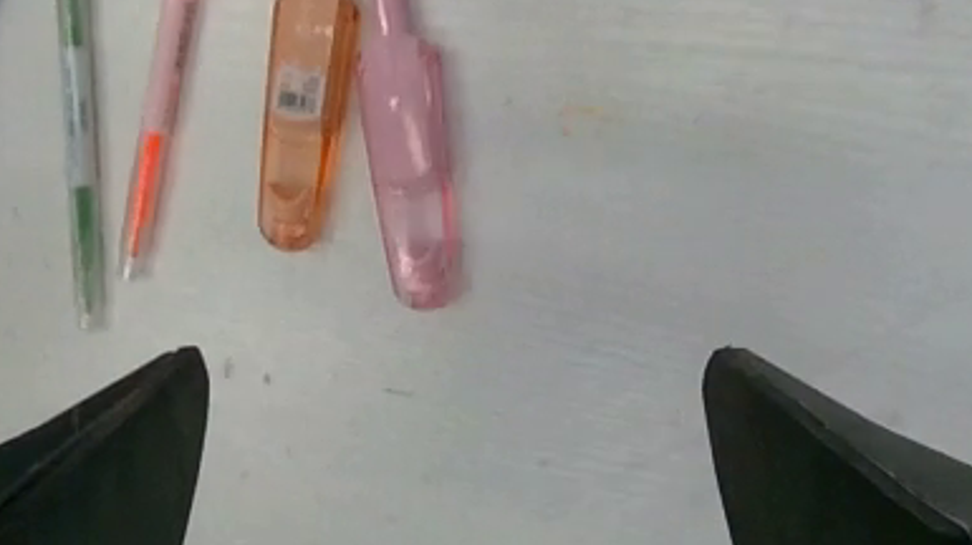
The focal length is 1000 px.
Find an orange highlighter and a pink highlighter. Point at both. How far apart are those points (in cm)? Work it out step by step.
Orange highlighter: at (175, 29), depth ≈ 33.9 cm
Pink highlighter: at (400, 66), depth ≈ 31.6 cm
Difference in the image plane ≈ 8.0 cm
Depth difference = 33.9 - 31.6 = 2.3 cm
Straight-line distance = √(difference in the image plane² + depth difference²) = √(8.0² + 2.3²) = 8.3 cm
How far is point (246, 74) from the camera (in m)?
0.339
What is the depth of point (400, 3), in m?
0.318
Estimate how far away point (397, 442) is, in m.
0.336
